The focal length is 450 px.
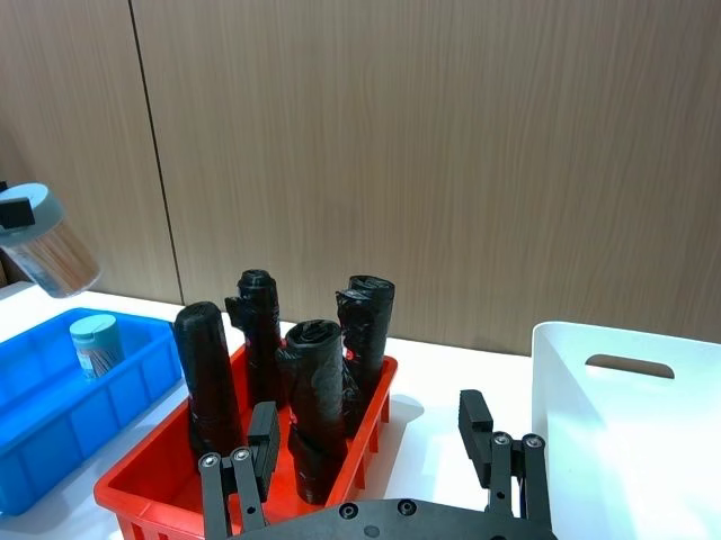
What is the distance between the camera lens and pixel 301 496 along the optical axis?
392mm

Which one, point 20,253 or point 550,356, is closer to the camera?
point 20,253

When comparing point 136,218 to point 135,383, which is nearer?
point 135,383

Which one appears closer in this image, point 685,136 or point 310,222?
point 685,136

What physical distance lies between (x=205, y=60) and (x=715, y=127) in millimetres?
608

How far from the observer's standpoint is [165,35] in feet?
1.964

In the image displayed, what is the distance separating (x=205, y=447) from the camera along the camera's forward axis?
1.298ft

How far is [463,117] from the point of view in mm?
524

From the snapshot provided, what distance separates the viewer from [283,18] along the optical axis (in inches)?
21.53

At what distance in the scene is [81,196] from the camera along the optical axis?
0.742 metres

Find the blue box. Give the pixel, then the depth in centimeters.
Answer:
[67,417], 40.3 centimeters

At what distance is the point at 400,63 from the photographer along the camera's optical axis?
52.4 cm

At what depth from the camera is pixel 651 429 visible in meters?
0.448

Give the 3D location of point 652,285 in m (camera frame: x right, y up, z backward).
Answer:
(0.353, -0.018, -0.526)

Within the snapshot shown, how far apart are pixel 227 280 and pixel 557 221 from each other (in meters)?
0.493

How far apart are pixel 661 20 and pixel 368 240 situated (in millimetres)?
396

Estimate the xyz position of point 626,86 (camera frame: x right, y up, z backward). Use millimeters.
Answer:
(283, 195, -463)

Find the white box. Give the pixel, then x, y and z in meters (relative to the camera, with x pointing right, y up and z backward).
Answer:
(630, 449), at (0.273, -0.180, -0.441)

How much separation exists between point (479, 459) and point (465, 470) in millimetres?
322
